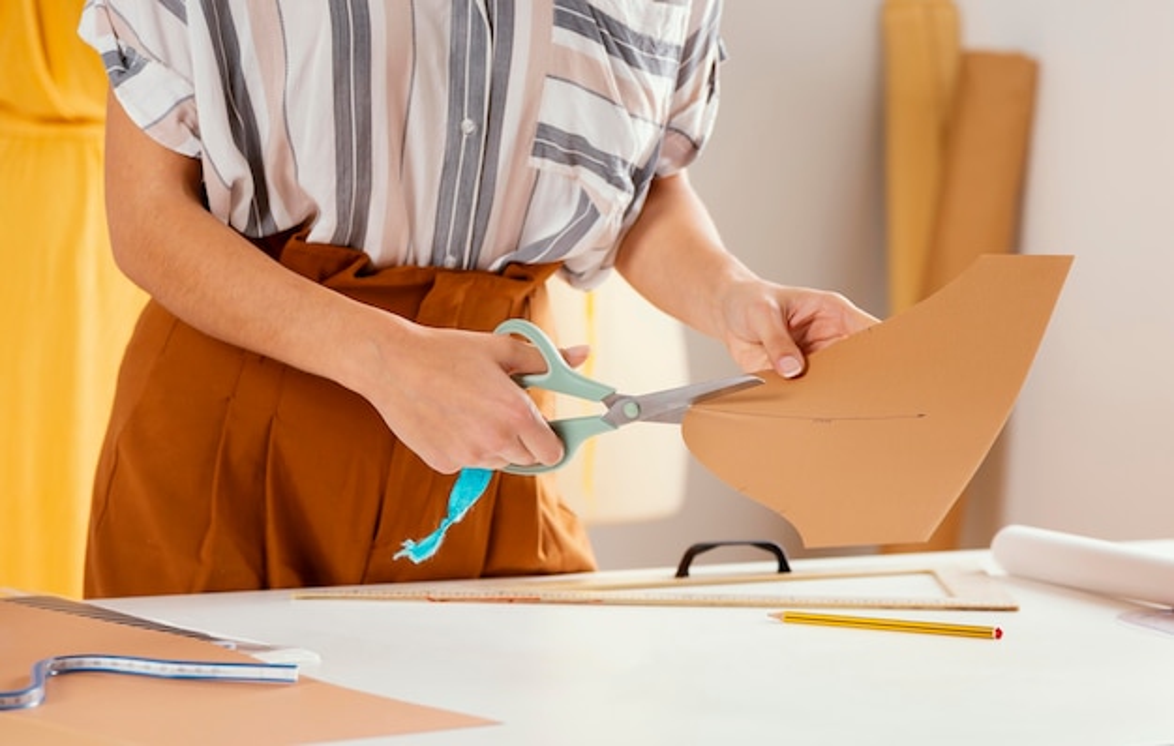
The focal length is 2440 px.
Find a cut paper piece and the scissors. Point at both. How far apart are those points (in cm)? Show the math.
Cut paper piece: pixel (886, 409), depth ≈ 187.6 cm
Scissors: pixel (606, 396), depth ≈ 189.4 cm
Difference across the image ≈ 21.5 cm
Depth difference = 189.4 - 187.6 = 1.8 cm
Total distance = √(difference across the image² + depth difference²) = √(21.5² + 1.8²) = 21.6 cm
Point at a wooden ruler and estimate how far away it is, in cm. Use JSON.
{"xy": [698, 591], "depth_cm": 207.8}
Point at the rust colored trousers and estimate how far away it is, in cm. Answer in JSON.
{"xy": [302, 458], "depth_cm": 210.3}
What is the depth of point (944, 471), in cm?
187.2
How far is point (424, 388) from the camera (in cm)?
186.5
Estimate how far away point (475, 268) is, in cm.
220.2
